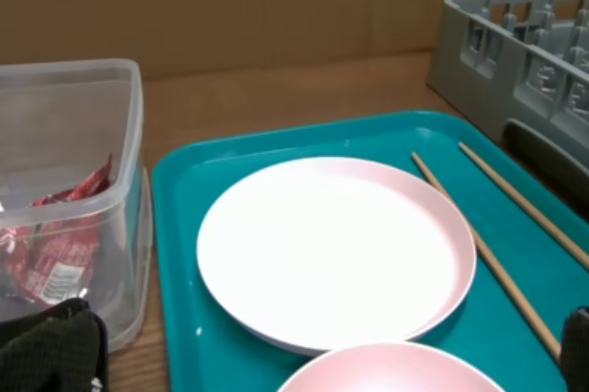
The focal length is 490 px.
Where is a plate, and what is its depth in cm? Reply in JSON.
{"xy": [338, 255], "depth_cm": 34.0}
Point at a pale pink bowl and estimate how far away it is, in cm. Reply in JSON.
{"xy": [401, 382], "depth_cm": 22.8}
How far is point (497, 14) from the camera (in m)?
0.599
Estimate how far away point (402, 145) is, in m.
0.473
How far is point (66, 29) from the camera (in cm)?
53.1
